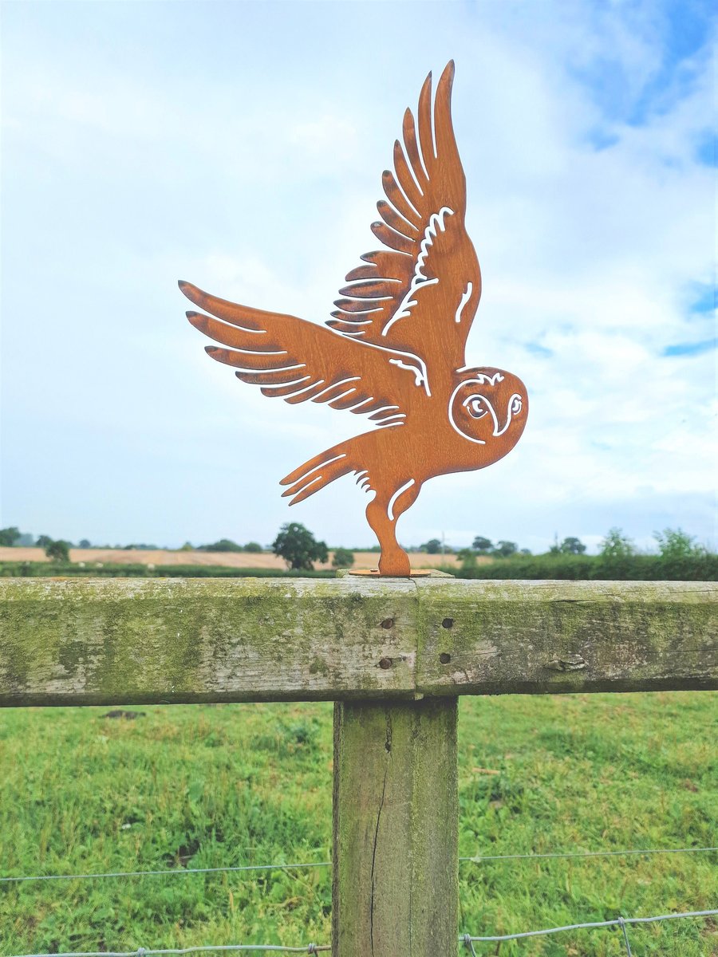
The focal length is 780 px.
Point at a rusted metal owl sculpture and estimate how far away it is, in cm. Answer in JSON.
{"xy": [389, 340], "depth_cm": 56.0}
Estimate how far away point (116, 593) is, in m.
0.470
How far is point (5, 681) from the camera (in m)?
0.455
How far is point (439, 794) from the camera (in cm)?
49.6
